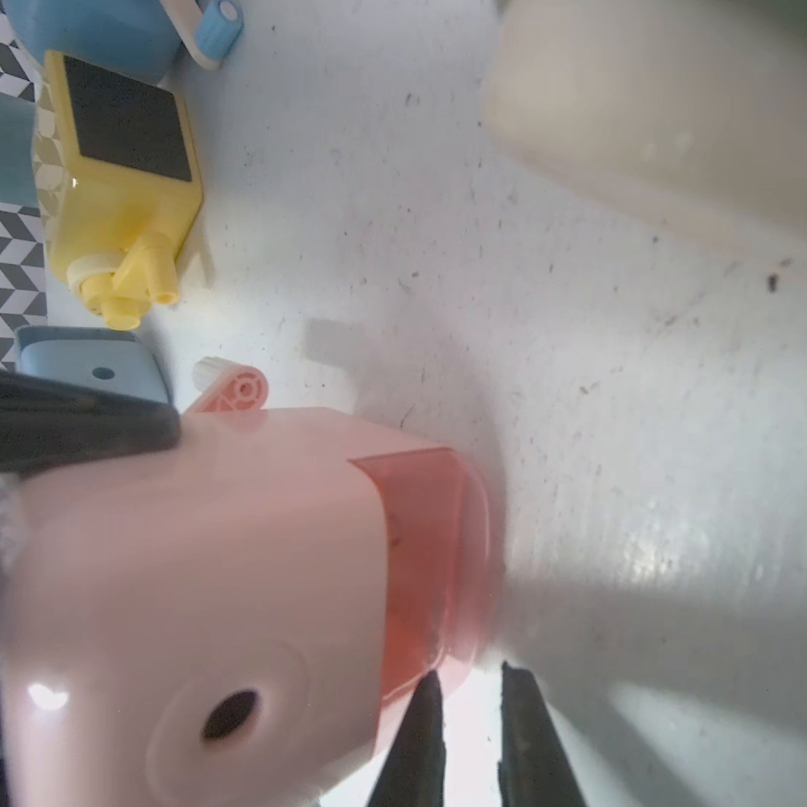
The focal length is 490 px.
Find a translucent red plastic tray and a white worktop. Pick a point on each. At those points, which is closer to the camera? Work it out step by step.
Translucent red plastic tray: pixel (419, 554), depth ≈ 9.9 cm
White worktop: pixel (692, 486), depth ≈ 7.6 cm
Compare the depths: 7.6 < 9.9
Answer: white worktop
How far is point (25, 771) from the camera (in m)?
0.063
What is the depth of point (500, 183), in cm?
9.6
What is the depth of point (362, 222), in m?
0.127
